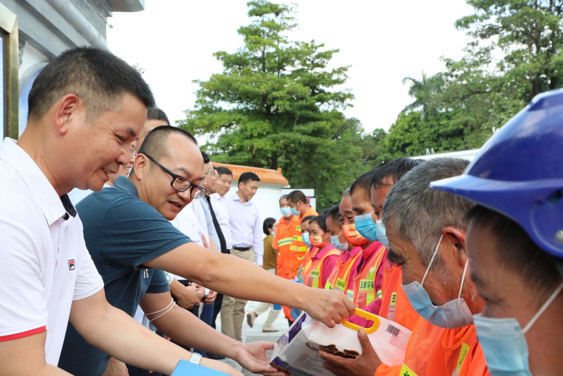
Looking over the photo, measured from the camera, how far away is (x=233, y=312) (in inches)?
277

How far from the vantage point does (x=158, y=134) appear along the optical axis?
2881 mm

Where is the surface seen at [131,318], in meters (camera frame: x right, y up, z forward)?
(-0.72, -0.63, 2.20)

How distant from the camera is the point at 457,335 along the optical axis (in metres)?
1.84

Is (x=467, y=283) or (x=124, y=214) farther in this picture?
(x=124, y=214)

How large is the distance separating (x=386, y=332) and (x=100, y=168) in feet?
4.67

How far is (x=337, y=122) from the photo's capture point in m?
27.8

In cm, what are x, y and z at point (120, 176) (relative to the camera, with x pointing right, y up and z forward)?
(-97, 7, 275)

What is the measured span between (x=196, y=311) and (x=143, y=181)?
8.20 ft

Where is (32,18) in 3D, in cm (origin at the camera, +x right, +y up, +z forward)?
(-194, 132, 356)

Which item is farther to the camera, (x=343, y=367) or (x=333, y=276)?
(x=333, y=276)

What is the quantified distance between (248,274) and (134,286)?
798 mm

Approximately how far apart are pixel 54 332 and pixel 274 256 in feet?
30.7

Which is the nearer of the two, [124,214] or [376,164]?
[124,214]

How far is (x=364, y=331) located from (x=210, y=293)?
282cm

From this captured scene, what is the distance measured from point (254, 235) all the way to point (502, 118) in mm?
13362

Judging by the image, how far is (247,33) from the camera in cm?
2938

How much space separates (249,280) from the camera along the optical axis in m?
2.14

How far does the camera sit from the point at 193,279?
2168 mm

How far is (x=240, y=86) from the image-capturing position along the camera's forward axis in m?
26.9

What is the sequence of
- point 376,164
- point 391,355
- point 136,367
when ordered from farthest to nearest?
point 376,164
point 136,367
point 391,355

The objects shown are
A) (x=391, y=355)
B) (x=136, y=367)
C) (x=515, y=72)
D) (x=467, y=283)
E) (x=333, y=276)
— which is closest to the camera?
(x=467, y=283)

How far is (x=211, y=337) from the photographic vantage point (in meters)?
2.72
